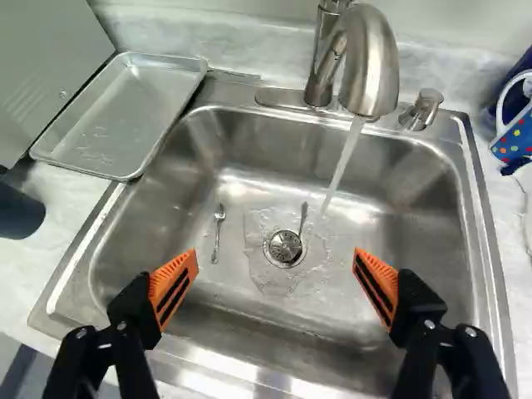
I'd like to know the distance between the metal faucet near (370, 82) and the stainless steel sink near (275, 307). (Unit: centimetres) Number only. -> 45
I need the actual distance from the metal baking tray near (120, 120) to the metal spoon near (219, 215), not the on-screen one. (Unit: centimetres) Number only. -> 30
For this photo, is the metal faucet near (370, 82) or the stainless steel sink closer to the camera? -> metal faucet
